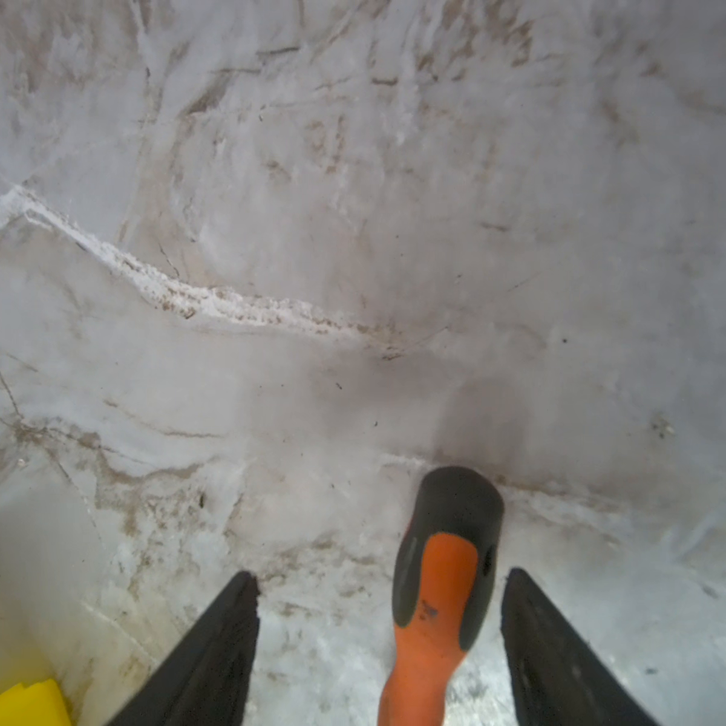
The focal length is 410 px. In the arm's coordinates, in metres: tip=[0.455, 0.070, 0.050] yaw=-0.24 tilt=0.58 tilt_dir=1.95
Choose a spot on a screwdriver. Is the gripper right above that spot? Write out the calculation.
Screwdriver: at (443, 573)
Going straight down, the gripper lands at: (398, 572)
Error right in the picture: about 0.013 m
Error up in the picture: about 0.003 m
Picture right, in the arm's axes = (cos(yaw), sin(yaw)) = (cos(-0.24), sin(-0.24)) = (0.971, -0.238)
Picture up, in the arm's axes = (-sin(yaw), cos(yaw)) = (0.238, 0.971)
Move = error right * picture right + error up * picture up = 0.013 * (0.971, -0.238) + 0.003 * (0.238, 0.971) = (0.013, 0.000) m
New position = tip + move = (0.455, 0.070) + (0.013, 0.000) = (0.468, 0.070) m
Distance to move = sqrt(0.013^2 + 0.000^2) = 0.013 m
Lined up (within 0.02 m)? 0.013 < 0.02, so yes
